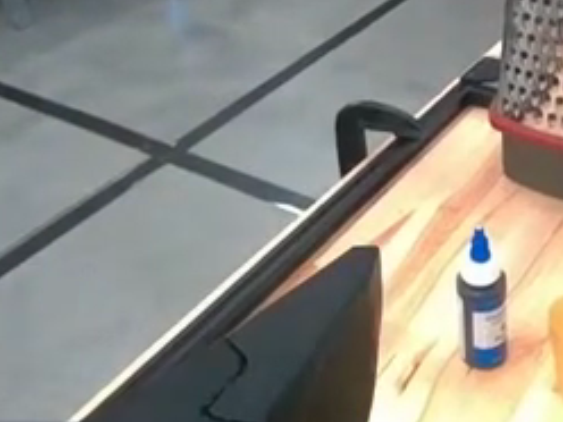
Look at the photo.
what depth is the point at (82, 418) at
Roughly 0.56 meters from the viewpoint.
Can you tell how far the point at (509, 409) is from the camera?
Roughly 0.51 meters from the viewpoint.
Which sits further from the lens, the point at (107, 5) or the point at (71, 314)?
Looks like the point at (107, 5).
In three-dimensional space, how far apart are the point at (509, 409) and the point at (273, 107)?
Estimated: 2.39 meters.
Give me the range from the camera to the point at (53, 71).
3.37 meters.
